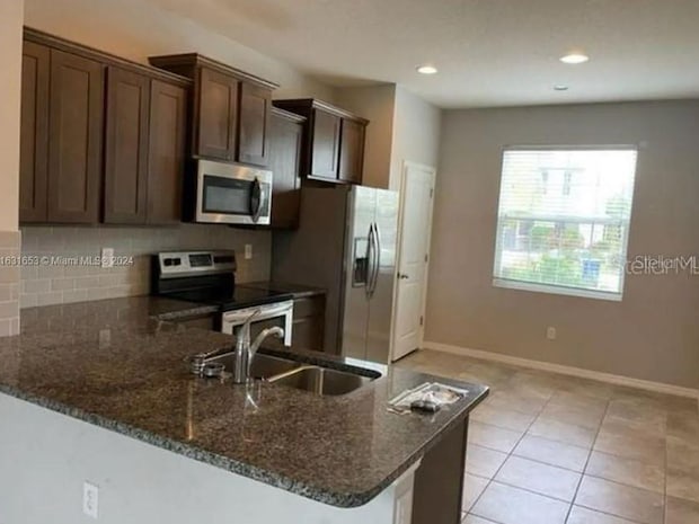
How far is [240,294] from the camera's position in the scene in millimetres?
3902

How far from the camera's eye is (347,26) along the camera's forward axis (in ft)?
11.9

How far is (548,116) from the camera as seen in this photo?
18.5 feet

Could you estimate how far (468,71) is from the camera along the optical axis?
451 cm

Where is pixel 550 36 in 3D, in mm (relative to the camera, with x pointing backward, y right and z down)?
(-3547, 1295, -1450)

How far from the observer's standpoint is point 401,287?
5744mm

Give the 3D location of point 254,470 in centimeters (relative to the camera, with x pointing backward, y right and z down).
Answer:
(-125, -22, 47)

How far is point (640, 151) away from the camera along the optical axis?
5227 mm

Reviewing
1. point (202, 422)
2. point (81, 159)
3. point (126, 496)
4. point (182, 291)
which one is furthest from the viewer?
point (182, 291)

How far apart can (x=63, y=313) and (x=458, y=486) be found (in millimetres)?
2151

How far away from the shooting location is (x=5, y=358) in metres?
1.95

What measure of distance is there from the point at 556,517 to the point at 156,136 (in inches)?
119

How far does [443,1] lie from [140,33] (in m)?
1.88

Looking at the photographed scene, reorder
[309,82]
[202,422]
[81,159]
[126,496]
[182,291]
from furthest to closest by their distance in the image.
1. [309,82]
2. [182,291]
3. [81,159]
4. [126,496]
5. [202,422]

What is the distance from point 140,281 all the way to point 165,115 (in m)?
1.10

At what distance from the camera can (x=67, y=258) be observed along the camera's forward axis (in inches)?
125

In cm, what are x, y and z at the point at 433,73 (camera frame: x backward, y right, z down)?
(-466, 71, -159)

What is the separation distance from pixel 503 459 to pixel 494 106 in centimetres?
375

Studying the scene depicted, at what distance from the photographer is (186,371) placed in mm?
1925

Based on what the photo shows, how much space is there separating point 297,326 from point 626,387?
334cm

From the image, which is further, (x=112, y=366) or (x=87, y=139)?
(x=87, y=139)

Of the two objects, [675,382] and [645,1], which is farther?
[675,382]

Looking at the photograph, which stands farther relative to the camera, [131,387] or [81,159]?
[81,159]
